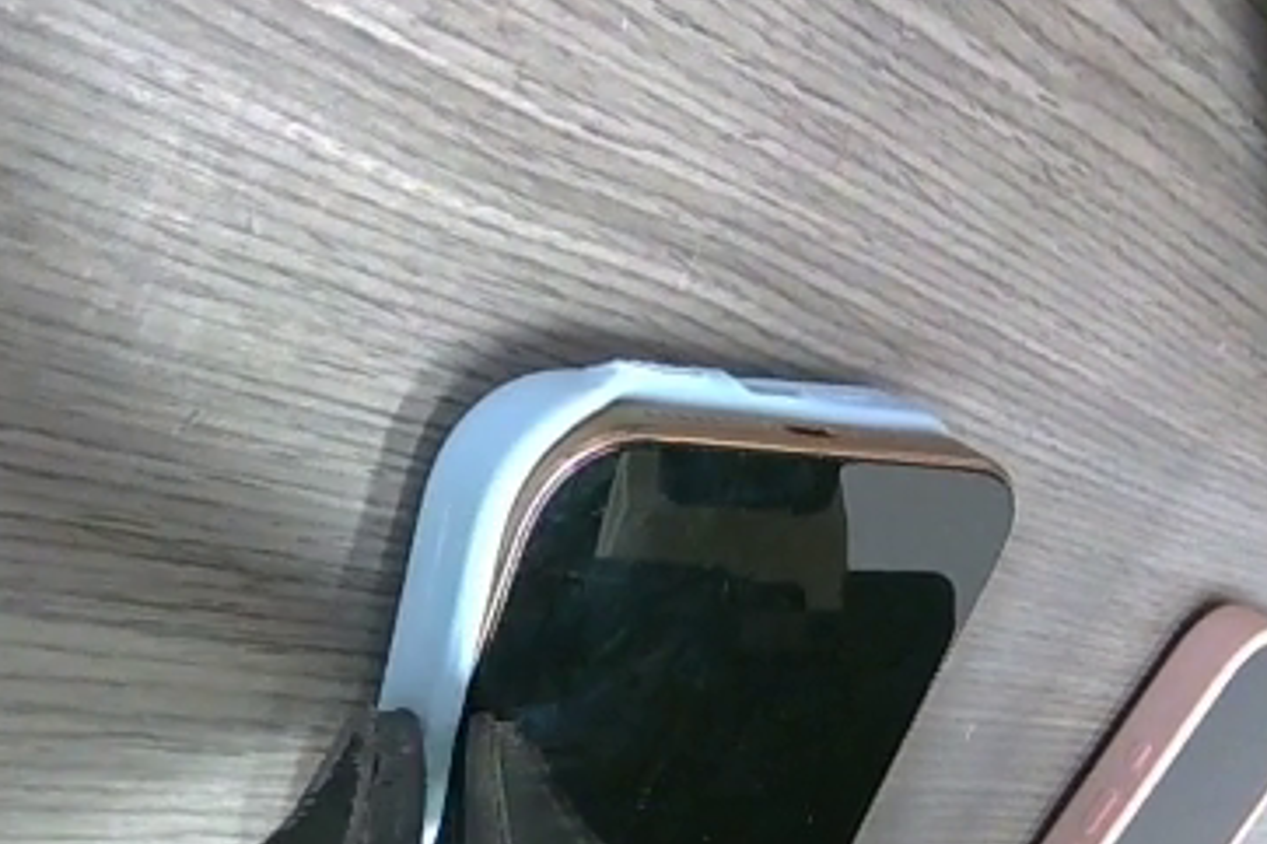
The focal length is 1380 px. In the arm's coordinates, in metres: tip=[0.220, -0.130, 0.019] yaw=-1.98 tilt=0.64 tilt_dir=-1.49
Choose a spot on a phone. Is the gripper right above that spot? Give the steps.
Phone: at (747, 670)
Where the gripper would land: (438, 740)
Error right in the image ≈ 0.036 m
Error up in the image ≈ 0.000 m
Image right, in the arm's axes = (cos(yaw), sin(yaw)) = (cos(-1.98), sin(-1.98)) = (-0.398, -0.917)
Image up, in the arm's axes = (-sin(yaw), cos(yaw)) = (0.917, -0.398)
Move = error right * image right + error up * image up = 0.036 * (-0.398, -0.917) + 0.000 * (0.917, -0.398) = (-0.014, -0.033) m
Target = tip + move = (0.220, -0.130) + (-0.014, -0.033) = (0.206, -0.163) m
Length of the move = sqrt((-0.014)^2 + (-0.033)^2) = 0.036 m
Lined up (within 0.02 m)? 0.036 >= 0.02, so no
